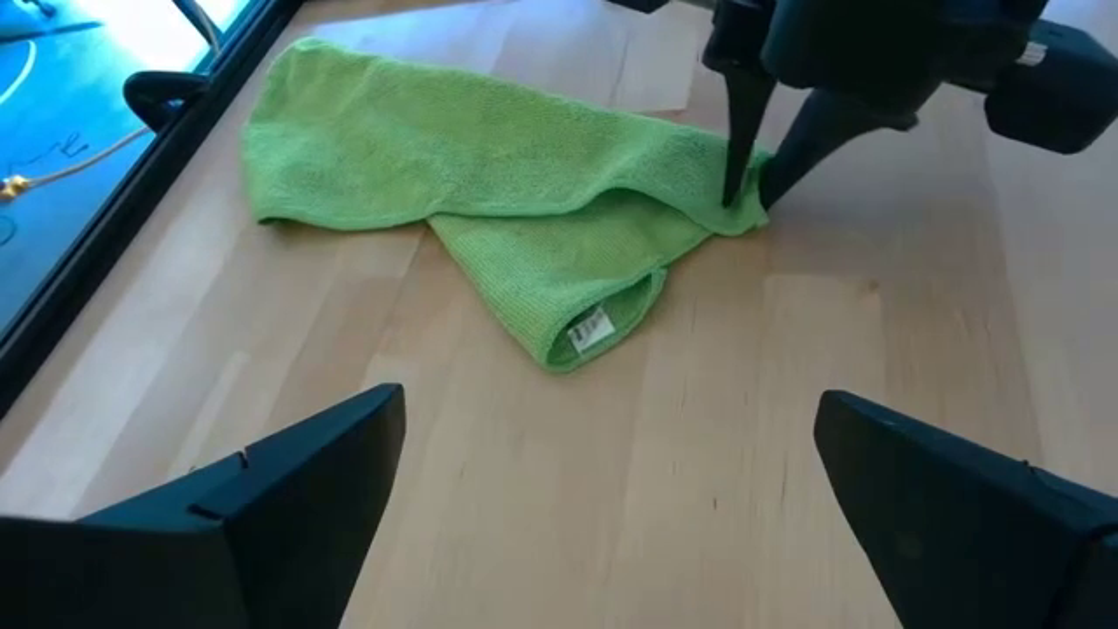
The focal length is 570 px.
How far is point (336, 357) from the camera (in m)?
0.298
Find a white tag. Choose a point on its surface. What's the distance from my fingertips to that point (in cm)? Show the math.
Where the fingertips would meet: at (616, 419), depth ~ 11.0 cm
White tag: at (591, 329), depth ~ 26.3 cm
Ahead = object depth - fingertip depth = 26.3 - 11.0 = 15.3 cm
Right of the fingertips ~ 0.2 cm
Down from the fingertips ~ -1.5 cm
Total distance = sqrt(ahead**2 + right**2 + down**2) = sqrt(15.3**2 + 0.2**2 + (-1.5)**2) = 15.4 cm
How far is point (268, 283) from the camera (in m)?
0.342
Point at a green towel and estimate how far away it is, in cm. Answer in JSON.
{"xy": [561, 189], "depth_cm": 31.2}
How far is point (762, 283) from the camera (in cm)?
25.6
